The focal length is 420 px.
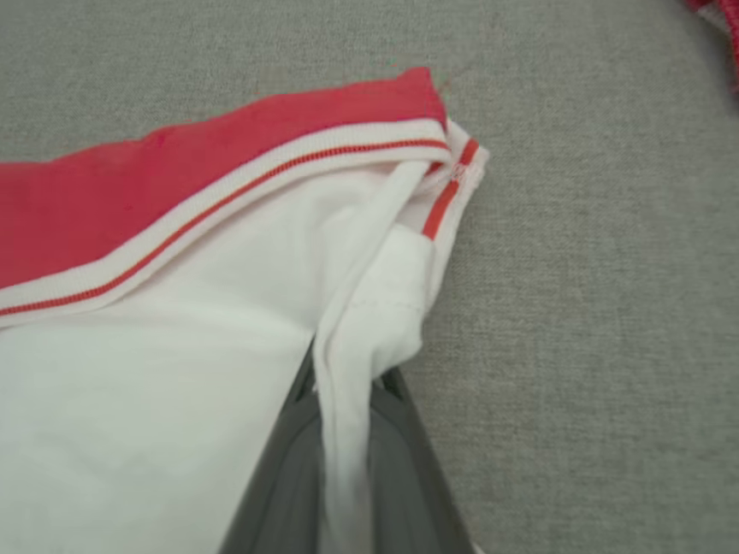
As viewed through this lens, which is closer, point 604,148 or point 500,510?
point 500,510

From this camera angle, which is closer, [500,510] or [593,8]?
[500,510]

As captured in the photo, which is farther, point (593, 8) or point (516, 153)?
point (593, 8)

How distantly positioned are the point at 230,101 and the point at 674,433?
176 mm

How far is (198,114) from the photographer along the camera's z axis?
0.16 metres

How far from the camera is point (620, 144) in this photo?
146 millimetres

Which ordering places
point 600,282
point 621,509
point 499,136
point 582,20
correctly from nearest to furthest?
1. point 621,509
2. point 600,282
3. point 499,136
4. point 582,20

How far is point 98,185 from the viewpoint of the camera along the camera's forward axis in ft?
0.45

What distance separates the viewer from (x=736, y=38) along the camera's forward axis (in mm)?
152

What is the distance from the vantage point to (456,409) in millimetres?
111

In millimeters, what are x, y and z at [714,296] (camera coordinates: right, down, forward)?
(97, 6, 122)

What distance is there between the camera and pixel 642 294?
0.403ft

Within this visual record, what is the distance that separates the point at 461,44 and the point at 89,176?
14.7cm

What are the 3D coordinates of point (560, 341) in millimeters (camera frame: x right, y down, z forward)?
(52, 18, 118)

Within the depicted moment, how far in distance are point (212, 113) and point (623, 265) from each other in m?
0.15

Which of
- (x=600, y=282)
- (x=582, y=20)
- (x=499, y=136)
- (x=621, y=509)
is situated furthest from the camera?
(x=582, y=20)

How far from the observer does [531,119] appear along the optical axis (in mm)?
152

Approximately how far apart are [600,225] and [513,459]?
0.07m

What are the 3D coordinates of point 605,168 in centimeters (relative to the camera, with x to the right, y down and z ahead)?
(7.6, -3.5, 14.2)

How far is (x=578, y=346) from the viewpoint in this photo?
0.12 metres

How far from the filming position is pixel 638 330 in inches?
4.67

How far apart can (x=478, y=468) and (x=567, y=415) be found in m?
0.03

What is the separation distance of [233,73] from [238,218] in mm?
82
